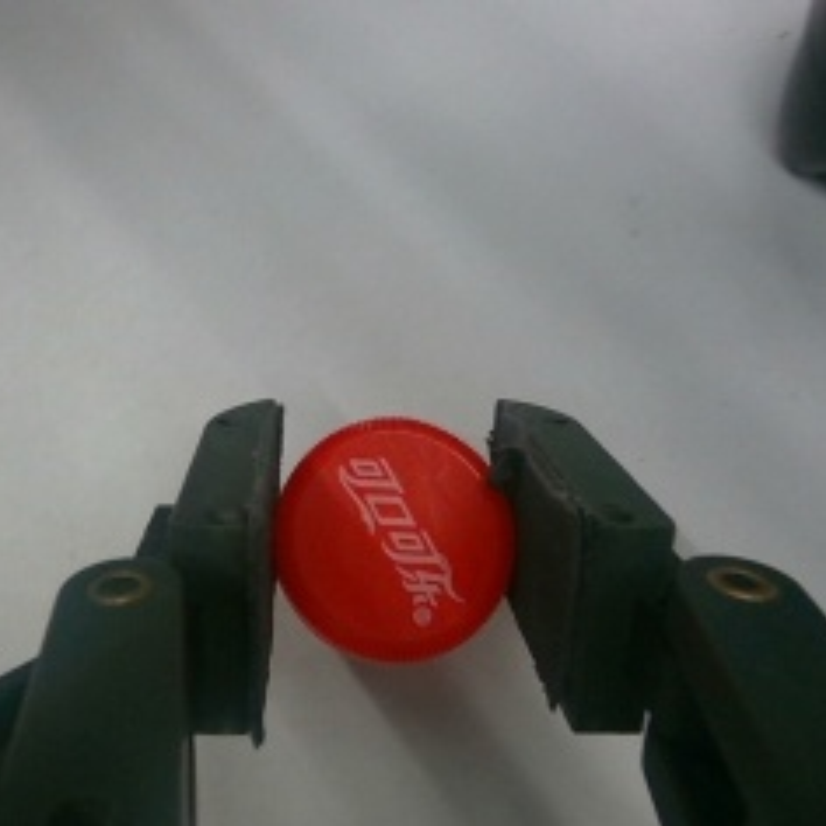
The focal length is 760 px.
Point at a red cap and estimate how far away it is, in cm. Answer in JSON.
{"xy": [393, 537], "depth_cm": 8.5}
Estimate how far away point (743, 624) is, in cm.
6.3
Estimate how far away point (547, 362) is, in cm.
12.3
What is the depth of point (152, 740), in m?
0.05
